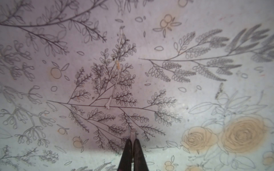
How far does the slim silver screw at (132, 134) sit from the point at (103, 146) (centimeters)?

They're about 3.4 centimeters apart.

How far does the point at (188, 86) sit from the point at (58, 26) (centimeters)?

They're about 11.0 centimeters apart.

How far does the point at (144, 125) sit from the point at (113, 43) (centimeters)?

They're about 7.2 centimeters apart.

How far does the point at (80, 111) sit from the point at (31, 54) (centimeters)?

They're about 5.9 centimeters apart.

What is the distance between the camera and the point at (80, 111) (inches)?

Roughly 3.6 inches.

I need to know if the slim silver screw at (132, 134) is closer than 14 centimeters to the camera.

yes

